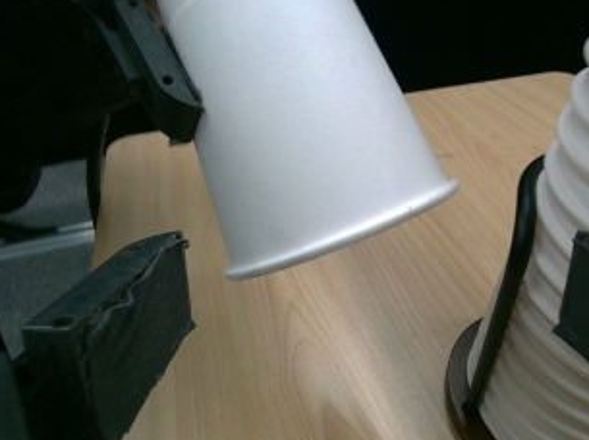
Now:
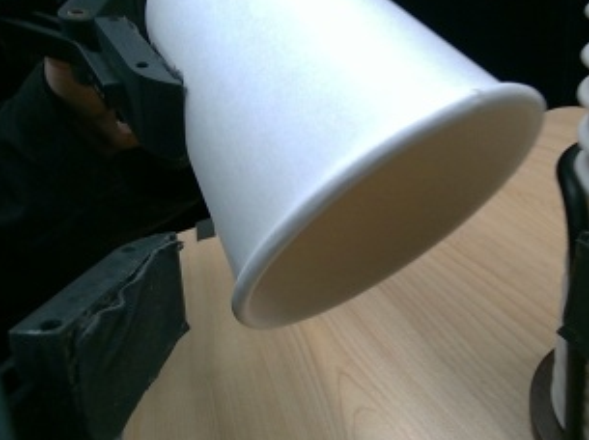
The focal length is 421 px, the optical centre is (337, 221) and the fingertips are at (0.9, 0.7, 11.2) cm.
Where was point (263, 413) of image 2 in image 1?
[215, 330]
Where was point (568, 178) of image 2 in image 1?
[527, 194]
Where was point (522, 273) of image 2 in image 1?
[474, 240]
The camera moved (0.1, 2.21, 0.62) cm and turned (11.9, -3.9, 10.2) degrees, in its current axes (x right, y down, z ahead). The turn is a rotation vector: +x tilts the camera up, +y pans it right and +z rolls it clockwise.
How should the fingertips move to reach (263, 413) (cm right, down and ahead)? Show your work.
In image 1: (215, 330)
Lens distortion: small
Without the rotation = (215, 330) rotated by (-11.9, 3.9, -10.2) degrees = (267, 446)
Parallax in y = 446 − 413 = 33 px
Pixels from centre = 446 − 221 = 225 px
Depth = (focal length × move down − pixels from centre × move ahead) / parallax = (421 × 2.21 − 225 × 0.62) / 33 = (930.41 − 139.5) / 33 = 790.91 / 33 = 24.0 cm
Right of the camera = (x − centre x) × depth / focal length = (263 − 337) × 24.0 / 421 = -4.2 cm
Down from the camera = (y − centre y) × depth / focal length = (413 − 221) × 24.0 / 421 = 10.9 cm
Offset = (right, down, depth) − fingertips = (-4.2, 10.9, 24.0) − (0.9, 0.7, 11.2) = (-5.1, 10.2, 12.8) cm
Between the fingers? no
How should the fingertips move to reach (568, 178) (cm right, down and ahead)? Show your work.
In image 1: (527, 194)
Lens distortion: small
Without the rotation = (527, 194) rotated by (-11.9, 3.9, -10.2) degrees = (562, 245)
Parallax in y = 245 − 178 = 67 px
Pixels from centre = 245 − 221 = 24 px
Depth = (focal length × move down − pixels from centre × move ahead) / parallax = (421 × 2.21 − 24 × 0.62) / 67 = (930.41 − 14.88) / 67 = 915.53 / 67 = 13.7 cm
Right of the camera = (x − centre x) × depth / focal length = (568 − 337) × 13.7 / 421 = 7.5 cm
Down from the camera = (y − centre y) × depth / focal length = (178 − 221) × 13.7 / 421 = -1.4 cm
Offset = (right, down, depth) − fingertips = (7.5, -1.4, 13.7) − (0.9, 0.7, 11.2) = (6.6, -2.1, 2.5) cm
Between the fingers? no
